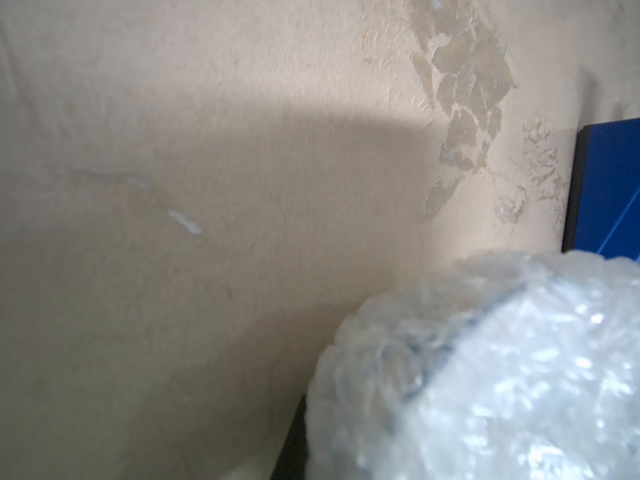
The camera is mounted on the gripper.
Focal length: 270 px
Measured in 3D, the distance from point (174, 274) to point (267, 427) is 6.1cm.
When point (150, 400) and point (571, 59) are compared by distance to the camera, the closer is point (150, 400).
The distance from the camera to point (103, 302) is 6.8cm.
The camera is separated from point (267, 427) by 9.7cm.
